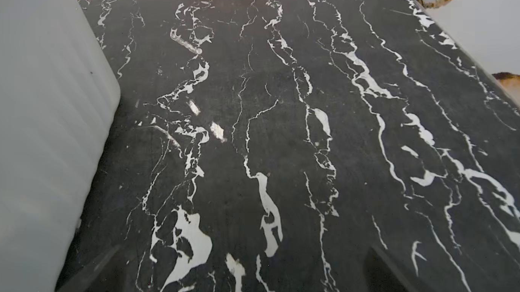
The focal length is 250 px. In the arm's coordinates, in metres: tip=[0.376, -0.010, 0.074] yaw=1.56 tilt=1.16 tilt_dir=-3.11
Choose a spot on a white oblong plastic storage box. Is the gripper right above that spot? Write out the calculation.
White oblong plastic storage box: pixel (8, 91)
Spot straight below the gripper: (258, 290)
Error right in the image ≈ -0.114 m
Error up in the image ≈ 0.064 m
Image right, in the arm's axes = (cos(yaw), sin(yaw)) = (cos(1.56), sin(1.56)) = (0.011, 1.000)
Image up, in the arm's axes = (-sin(yaw), cos(yaw)) = (-1.000, 0.011)
Move = error right × image right + error up × image up = -0.114 × (0.011, 1.000) + 0.064 × (-1.000, 0.011) = (-0.065, -0.113) m
Target = tip + move = (0.376, -0.010) + (-0.065, -0.113) = (0.311, -0.123) m
Distance to move = √((-0.065)² + (-0.113)²) = 0.130 m
Lined up (within 0.02 m)? 0.130 ≥ 0.02, so no
